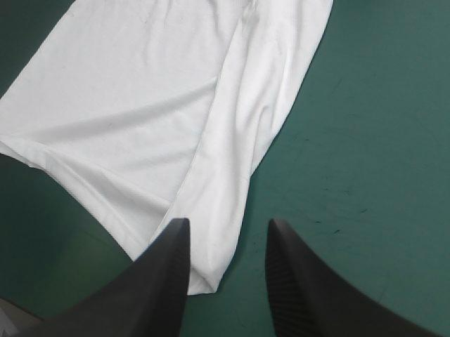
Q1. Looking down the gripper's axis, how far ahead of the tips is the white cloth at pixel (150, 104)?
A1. 32.2 cm

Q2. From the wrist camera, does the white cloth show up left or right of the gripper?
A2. left

